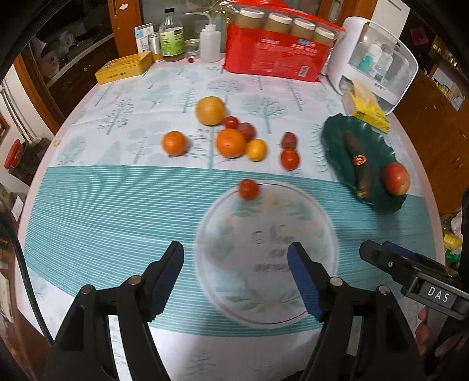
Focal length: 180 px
[INFO] the small yellow fruit at <256, 150> physical width: 3 centimeters
[INFO] Distance (the big yellow-orange fruit at <210, 107>, the yellow tissue box at <132, 65>): 37 centimeters
[INFO] sensor-to-big yellow-orange fruit at <210, 107> distance: 27 centimeters
